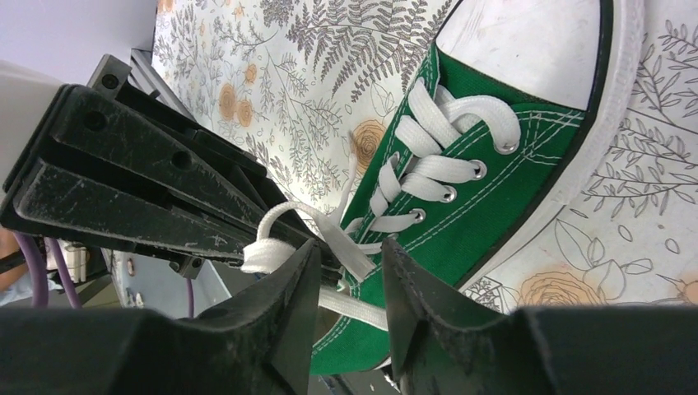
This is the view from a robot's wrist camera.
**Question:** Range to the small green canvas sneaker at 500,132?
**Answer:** 5.5 in.

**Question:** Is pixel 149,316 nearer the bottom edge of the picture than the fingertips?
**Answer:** Yes.

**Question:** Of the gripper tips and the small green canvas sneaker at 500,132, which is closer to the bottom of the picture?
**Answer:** The gripper tips are nearer the bottom of the picture than the small green canvas sneaker at 500,132.

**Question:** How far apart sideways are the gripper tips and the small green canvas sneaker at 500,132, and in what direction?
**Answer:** From here, 2.3 in to the right.

